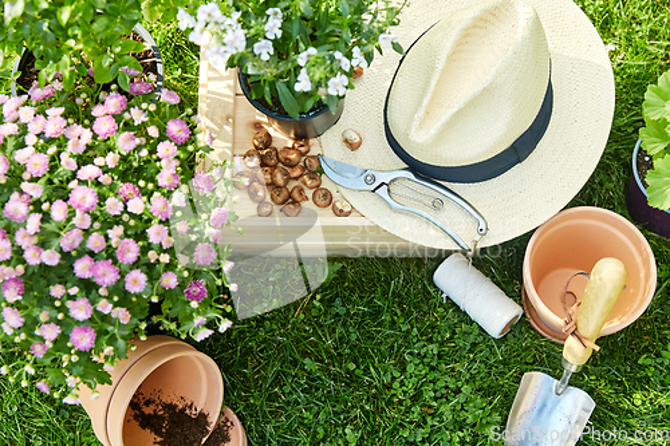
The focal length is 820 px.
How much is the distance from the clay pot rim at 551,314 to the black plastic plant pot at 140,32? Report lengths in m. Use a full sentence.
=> A straight line from the clay pot rim at 551,314 to the black plastic plant pot at 140,32 would be 0.57 m long.
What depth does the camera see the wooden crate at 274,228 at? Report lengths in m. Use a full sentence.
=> The wooden crate at 274,228 appears at a camera distance of 0.96 m.
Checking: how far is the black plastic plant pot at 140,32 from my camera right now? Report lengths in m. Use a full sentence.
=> Measured from the camera, the black plastic plant pot at 140,32 is 0.94 m away.
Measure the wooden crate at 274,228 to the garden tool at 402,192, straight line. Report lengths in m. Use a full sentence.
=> The straight-line distance between the wooden crate at 274,228 and the garden tool at 402,192 is 0.16 m.
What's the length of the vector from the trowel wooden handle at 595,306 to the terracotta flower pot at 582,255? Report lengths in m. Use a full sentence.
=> The segment joining the trowel wooden handle at 595,306 and the terracotta flower pot at 582,255 has a length of 0.20 m.
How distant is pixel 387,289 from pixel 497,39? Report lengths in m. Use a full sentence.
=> The vector from pixel 497,39 to pixel 387,289 has a length of 0.37 m.
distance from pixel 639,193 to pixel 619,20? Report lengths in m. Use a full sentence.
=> Measured point to point, pixel 639,193 and pixel 619,20 are 0.26 m apart.
